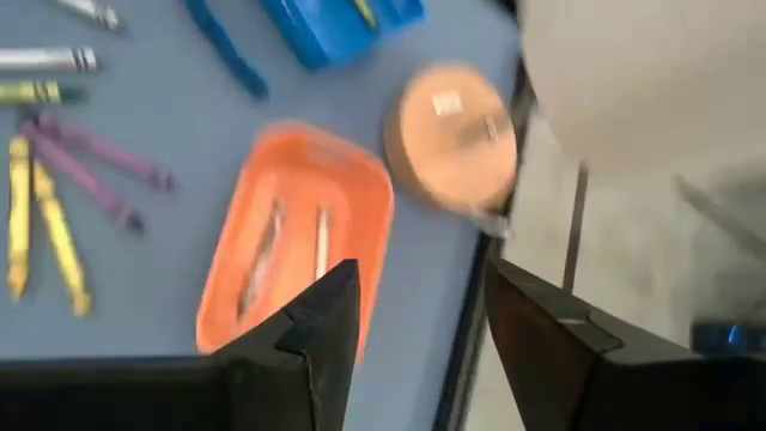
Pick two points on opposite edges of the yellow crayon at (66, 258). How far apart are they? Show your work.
Real size ≈ 9.7 cm
Endpoints: (35, 160), (85, 314)
Apparent size = √((85 - 35)² + (314 - 160)²) = 162 px
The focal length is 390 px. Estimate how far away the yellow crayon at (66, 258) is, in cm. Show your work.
Distance from the camera = focal length × real size / apparent size = 390 × 9.7 / 162 = 23.4 cm
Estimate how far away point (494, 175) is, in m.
0.370
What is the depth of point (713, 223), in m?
2.498
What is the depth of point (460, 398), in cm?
34.2
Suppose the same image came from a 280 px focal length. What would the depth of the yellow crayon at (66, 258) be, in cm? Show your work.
Distance from the camera = focal length × real size / apparent size = 280 × 9.7 / 162 = 16.8 cm
